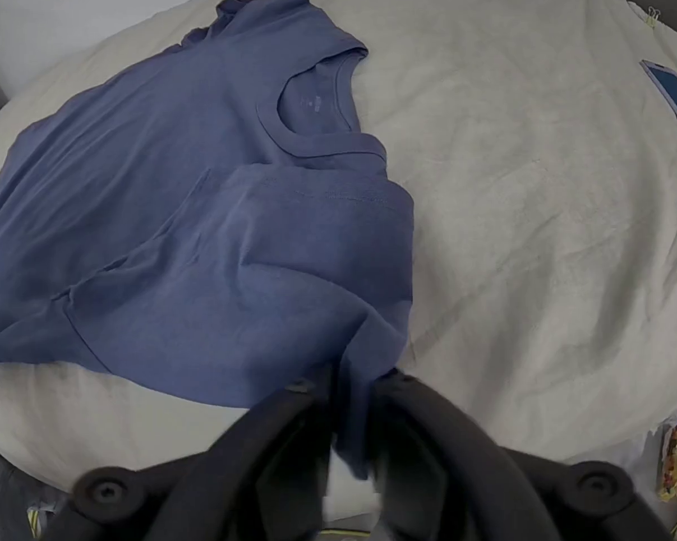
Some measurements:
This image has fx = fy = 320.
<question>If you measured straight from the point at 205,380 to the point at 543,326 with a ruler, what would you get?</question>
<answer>~184 mm.</answer>
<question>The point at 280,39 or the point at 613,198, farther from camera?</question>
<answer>The point at 280,39.</answer>
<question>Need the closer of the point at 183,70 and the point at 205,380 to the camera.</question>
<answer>The point at 205,380.</answer>
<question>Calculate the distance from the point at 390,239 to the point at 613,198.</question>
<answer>~169 mm.</answer>
